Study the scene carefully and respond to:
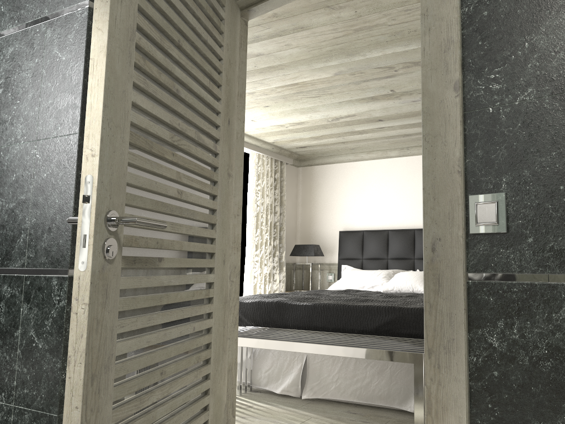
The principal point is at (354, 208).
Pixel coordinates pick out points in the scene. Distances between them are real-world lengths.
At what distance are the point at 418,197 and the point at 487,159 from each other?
530cm

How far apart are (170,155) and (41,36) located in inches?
39.5

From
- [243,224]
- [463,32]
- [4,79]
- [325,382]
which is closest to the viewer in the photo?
[463,32]

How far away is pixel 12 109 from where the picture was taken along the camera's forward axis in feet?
7.21

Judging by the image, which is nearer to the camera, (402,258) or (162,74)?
(162,74)

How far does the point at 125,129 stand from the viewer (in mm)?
1496

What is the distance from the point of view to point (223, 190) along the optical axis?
229cm

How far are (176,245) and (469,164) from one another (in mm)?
1118

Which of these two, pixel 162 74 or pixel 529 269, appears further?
pixel 162 74

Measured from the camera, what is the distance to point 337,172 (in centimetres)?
752

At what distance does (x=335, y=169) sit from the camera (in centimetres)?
755

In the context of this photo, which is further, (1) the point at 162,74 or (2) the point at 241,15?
(2) the point at 241,15

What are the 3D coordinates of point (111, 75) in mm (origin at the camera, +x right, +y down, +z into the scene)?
(-720, -394, 1428)

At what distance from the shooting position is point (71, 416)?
4.21 feet

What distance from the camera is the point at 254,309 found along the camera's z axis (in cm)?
438

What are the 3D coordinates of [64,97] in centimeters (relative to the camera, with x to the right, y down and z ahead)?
(-122, -47, 203)

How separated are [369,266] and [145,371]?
5374mm

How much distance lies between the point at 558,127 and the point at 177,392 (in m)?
1.67

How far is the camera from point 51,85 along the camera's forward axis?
6.84 ft

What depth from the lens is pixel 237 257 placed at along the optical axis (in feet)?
8.05

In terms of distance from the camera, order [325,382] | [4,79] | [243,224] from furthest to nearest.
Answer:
1. [243,224]
2. [325,382]
3. [4,79]

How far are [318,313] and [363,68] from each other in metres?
2.14

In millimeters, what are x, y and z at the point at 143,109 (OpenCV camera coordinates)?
(-707, -332, 1612)
